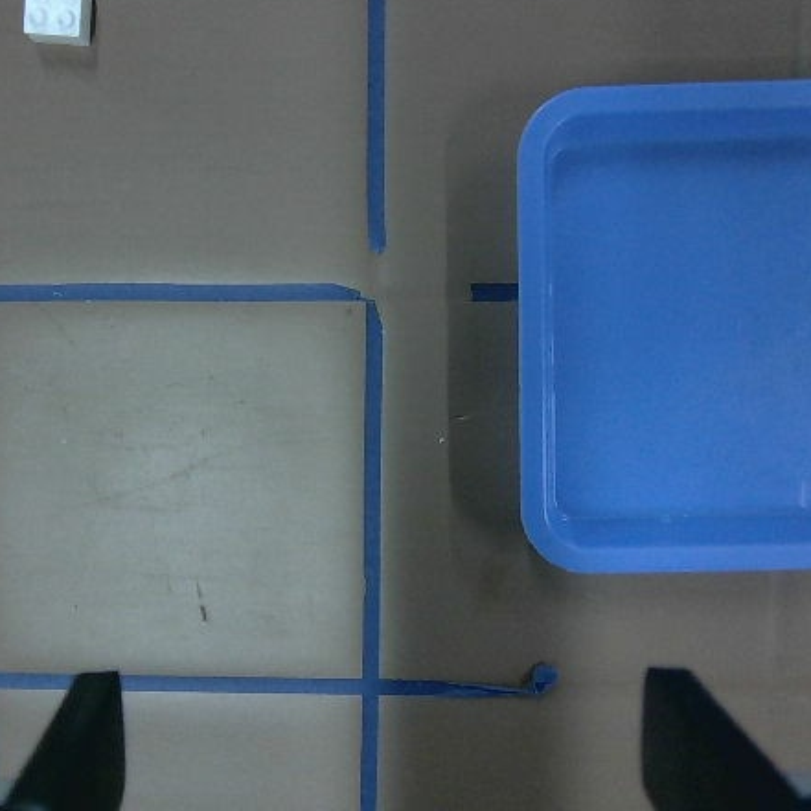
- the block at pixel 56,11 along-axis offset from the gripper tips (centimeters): 33.9
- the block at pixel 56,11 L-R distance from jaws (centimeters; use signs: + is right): -16.2
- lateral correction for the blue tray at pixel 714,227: right
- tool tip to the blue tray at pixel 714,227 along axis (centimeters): 34.2
